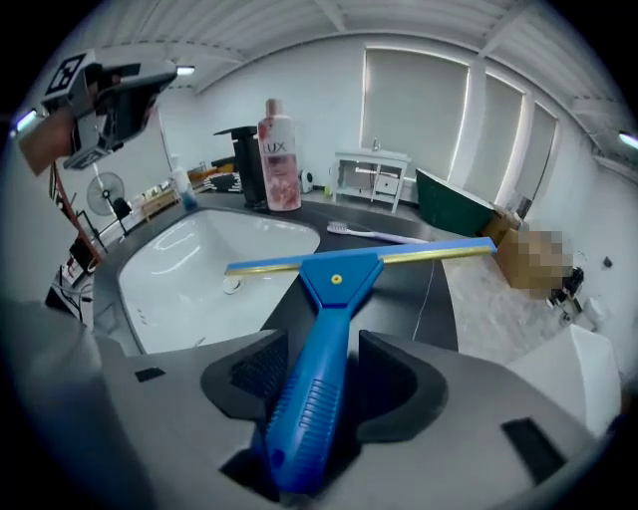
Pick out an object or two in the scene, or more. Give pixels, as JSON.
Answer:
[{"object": "ribbed handle", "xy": [311, 403]}]

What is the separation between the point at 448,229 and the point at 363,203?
1.598m

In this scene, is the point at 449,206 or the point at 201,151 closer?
the point at 449,206

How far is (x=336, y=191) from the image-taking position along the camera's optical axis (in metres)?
2.601

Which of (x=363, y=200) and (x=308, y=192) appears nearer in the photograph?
(x=363, y=200)

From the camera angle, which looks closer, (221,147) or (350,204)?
(350,204)

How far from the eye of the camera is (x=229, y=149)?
3.499 metres

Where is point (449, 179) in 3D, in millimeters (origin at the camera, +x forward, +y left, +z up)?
(2240, -2551, 1491)

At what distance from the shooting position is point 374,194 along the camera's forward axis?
2.397 metres

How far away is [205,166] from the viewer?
3962mm

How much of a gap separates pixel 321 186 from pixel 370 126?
1706 millimetres

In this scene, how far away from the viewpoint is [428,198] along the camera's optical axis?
6.734 ft

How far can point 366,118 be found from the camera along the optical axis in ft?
7.222

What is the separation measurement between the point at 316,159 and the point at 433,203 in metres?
2.536

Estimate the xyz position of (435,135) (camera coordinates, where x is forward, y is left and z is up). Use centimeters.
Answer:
(190.0, -210.2, 217.6)

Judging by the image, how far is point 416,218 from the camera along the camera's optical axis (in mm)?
2390

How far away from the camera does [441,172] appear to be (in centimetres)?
226.5

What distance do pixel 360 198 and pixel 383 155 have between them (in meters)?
1.067
